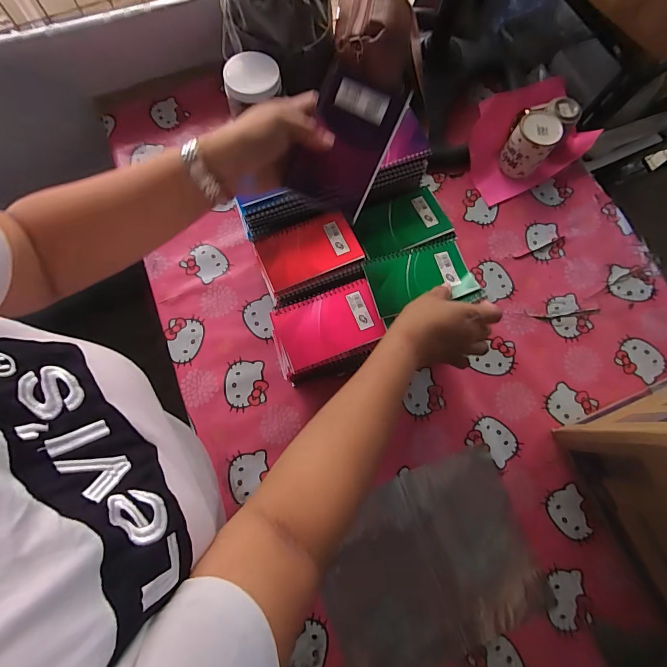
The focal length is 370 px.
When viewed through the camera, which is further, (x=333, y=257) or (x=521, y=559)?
(x=521, y=559)

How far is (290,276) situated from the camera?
0.487m

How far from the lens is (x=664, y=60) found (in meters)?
0.628

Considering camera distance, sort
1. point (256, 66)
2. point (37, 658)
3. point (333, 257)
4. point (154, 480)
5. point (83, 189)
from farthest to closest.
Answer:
point (256, 66)
point (333, 257)
point (83, 189)
point (154, 480)
point (37, 658)

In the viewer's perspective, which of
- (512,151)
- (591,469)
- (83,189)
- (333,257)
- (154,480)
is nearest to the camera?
(154,480)

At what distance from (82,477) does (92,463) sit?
0.43 inches

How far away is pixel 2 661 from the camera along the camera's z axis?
0.434 feet

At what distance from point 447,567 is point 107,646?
529mm

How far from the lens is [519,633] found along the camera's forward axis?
21.78 inches

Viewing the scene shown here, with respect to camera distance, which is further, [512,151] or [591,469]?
[512,151]

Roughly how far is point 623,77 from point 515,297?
44.9cm

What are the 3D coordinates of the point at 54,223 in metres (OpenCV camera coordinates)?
(-0.255, -0.102, 0.329)

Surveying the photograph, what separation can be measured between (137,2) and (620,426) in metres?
1.053

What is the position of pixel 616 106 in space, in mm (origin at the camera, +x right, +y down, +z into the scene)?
(562, -455, 732)

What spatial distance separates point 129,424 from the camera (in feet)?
0.852

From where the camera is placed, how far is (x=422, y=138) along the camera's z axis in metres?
0.542

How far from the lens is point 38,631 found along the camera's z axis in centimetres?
14.5

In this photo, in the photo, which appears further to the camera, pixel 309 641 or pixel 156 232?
pixel 309 641

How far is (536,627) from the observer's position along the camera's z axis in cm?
55.6

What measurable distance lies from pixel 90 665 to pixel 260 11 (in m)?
0.788

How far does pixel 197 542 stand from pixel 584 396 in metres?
0.658

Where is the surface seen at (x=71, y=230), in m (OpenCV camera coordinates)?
(-0.241, -0.095, 0.331)

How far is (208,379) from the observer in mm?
637
